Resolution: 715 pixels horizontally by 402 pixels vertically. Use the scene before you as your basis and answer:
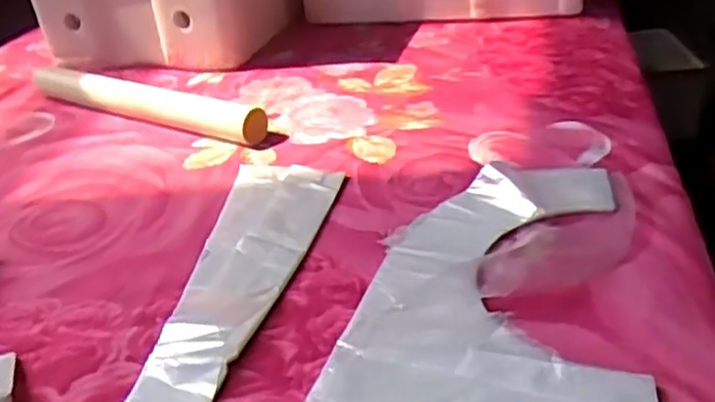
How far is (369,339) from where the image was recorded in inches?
17.64

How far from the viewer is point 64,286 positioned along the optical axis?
0.54m

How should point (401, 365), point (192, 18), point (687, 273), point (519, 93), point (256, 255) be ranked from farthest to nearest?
point (192, 18), point (519, 93), point (256, 255), point (687, 273), point (401, 365)

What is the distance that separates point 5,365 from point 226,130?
1.063ft

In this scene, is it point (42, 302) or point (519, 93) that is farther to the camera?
point (519, 93)

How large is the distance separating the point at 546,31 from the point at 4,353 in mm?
733

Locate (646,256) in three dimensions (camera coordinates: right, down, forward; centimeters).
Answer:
(20.3, 3.9, 50.6)

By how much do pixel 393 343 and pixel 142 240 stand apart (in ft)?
0.81

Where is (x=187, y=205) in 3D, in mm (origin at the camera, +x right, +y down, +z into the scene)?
(-148, 4, 625)

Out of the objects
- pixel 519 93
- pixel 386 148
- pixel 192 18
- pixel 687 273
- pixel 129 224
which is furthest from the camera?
pixel 192 18

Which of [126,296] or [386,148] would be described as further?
[386,148]

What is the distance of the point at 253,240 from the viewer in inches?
22.05

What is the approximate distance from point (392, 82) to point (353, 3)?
329 millimetres

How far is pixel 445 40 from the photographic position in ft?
3.09

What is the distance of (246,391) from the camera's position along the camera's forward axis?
43.3 cm

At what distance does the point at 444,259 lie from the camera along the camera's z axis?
513mm

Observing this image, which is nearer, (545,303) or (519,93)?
(545,303)

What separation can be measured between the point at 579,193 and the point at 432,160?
14.0 centimetres

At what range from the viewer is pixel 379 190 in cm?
62.9

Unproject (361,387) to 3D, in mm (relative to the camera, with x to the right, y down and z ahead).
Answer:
(3, 109, 418)

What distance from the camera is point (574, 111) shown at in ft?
2.37

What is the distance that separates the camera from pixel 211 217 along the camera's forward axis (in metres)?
0.60

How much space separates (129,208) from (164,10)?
1.154ft
